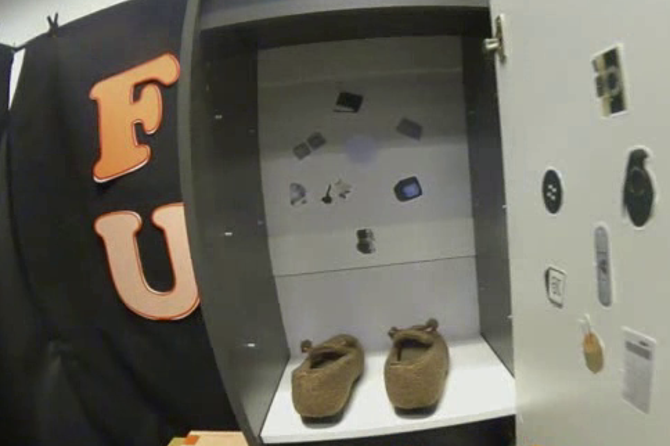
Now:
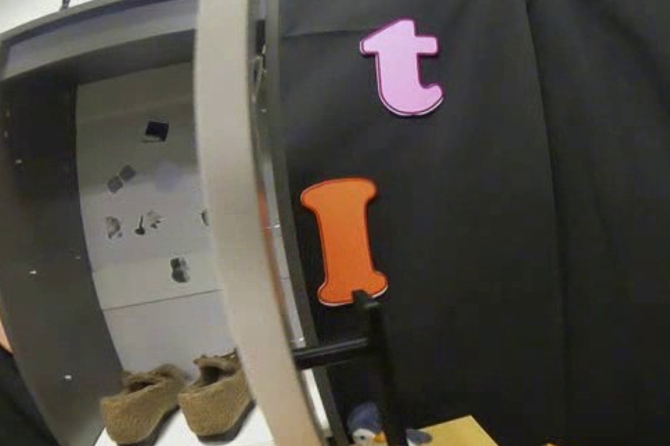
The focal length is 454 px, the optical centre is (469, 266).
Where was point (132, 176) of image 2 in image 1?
[321, 144]
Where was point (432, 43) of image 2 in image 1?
hidden
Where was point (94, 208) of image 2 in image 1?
[276, 173]
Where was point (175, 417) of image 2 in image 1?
[361, 389]
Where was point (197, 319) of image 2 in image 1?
[379, 290]
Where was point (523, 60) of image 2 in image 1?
out of view
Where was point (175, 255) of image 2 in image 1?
[362, 226]
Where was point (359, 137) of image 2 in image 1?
hidden
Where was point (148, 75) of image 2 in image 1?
[342, 46]
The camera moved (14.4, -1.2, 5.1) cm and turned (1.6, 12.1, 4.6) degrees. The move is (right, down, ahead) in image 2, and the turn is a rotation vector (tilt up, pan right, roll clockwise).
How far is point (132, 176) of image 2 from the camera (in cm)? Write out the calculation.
Match in image 1: (321, 144)
Lens distortion: too large to triangulate
Estimated depth ≈ 56.6 cm
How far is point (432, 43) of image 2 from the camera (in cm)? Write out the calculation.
Match in image 1: hidden, so can't triangulate
Estimated depth ≈ 96.9 cm
